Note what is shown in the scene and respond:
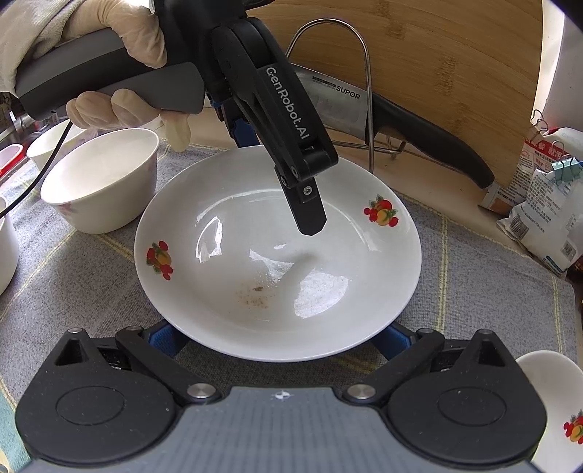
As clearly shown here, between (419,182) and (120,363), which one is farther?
(419,182)

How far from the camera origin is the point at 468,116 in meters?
0.177

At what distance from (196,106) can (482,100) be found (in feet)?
0.764

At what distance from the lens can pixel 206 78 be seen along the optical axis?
127mm

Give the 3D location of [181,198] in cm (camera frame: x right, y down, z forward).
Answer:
(-7.3, -3.7, 18.4)

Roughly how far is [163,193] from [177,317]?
10.4 cm

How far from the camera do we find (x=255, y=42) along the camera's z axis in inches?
3.41

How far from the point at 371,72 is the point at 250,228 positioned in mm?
173

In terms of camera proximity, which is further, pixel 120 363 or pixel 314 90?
pixel 314 90

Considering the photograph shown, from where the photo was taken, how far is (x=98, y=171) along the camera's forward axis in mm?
208

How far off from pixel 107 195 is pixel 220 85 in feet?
0.326

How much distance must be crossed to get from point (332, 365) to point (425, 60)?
249 mm

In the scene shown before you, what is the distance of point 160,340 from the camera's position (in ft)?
0.310

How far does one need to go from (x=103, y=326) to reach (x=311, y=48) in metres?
0.277

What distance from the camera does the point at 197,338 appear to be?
96 millimetres

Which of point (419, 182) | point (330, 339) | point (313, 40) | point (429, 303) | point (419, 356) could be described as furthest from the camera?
point (419, 182)

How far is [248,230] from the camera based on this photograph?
0.618 ft

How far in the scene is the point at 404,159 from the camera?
291mm

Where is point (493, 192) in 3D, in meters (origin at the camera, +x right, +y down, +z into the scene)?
(0.224, -0.061, 0.222)

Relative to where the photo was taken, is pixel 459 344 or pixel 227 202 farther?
pixel 227 202

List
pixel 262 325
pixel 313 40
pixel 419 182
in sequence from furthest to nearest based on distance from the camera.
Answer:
pixel 419 182, pixel 313 40, pixel 262 325

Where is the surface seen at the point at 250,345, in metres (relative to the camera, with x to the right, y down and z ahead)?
(-0.013, 0.038, 0.104)

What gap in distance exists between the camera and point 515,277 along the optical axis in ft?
0.581
